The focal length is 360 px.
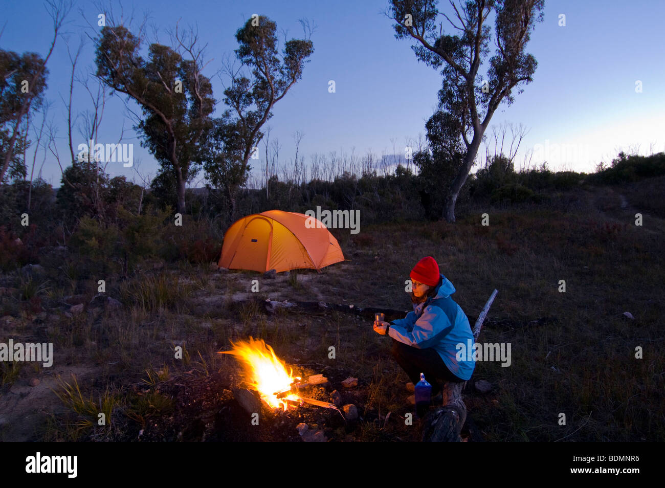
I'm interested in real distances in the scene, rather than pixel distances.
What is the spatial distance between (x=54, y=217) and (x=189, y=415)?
1381 centimetres

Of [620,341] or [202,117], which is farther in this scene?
[202,117]

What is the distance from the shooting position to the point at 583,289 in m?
6.87

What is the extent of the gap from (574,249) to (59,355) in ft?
36.6

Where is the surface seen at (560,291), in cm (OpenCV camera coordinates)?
(420, 88, 668)

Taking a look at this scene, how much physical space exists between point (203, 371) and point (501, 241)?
9.53 meters

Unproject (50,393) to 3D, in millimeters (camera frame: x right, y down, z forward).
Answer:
(-2697, 1430, 3469)

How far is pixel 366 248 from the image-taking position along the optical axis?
11.2 meters

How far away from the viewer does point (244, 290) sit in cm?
711

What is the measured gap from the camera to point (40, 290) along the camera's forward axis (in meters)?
6.23

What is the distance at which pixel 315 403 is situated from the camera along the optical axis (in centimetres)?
315

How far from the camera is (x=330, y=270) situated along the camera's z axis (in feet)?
28.7

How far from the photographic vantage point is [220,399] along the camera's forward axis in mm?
3203

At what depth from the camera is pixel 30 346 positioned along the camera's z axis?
14.0ft

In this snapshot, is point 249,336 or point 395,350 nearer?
point 395,350

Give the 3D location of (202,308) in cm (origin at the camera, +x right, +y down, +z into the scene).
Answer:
(-212, 104, 590)

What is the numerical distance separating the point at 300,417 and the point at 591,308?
5.30m

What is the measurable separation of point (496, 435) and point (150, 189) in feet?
61.2

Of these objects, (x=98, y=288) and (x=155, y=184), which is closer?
(x=98, y=288)

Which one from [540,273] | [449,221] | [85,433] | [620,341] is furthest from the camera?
[449,221]

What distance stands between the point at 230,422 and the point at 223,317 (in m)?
2.77

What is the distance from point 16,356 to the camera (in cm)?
396

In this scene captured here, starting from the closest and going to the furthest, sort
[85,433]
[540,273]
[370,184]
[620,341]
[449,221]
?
[85,433]
[620,341]
[540,273]
[449,221]
[370,184]
